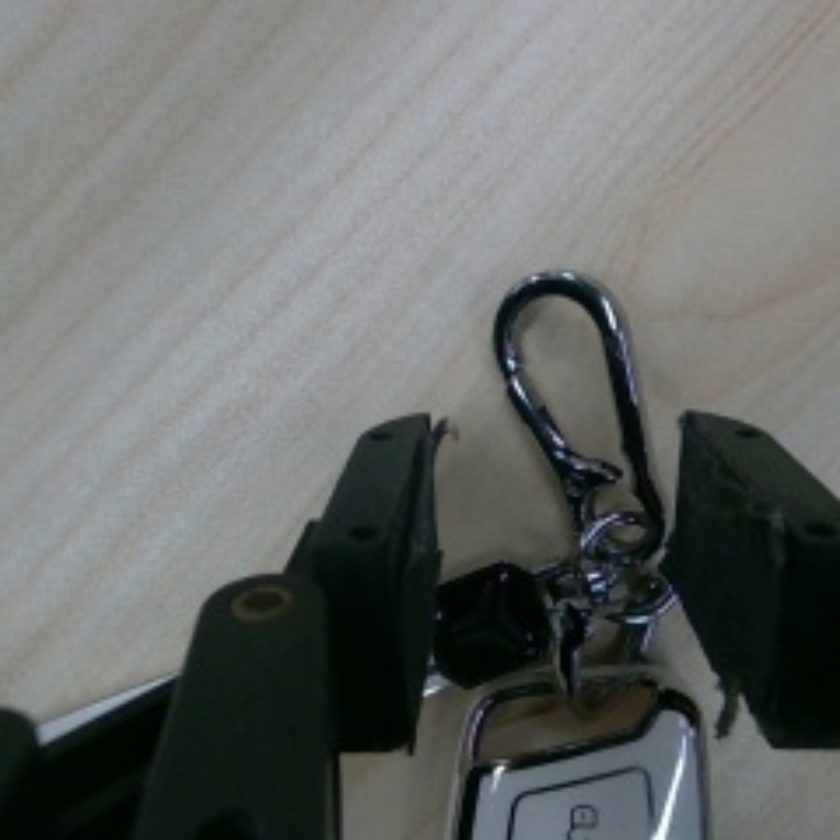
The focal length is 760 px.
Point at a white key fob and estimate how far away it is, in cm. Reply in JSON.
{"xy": [586, 775], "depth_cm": 10.8}
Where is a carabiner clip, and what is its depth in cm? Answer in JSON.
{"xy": [586, 474], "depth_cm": 11.6}
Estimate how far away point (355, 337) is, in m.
0.122
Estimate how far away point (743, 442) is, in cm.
9.0
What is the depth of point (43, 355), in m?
0.121
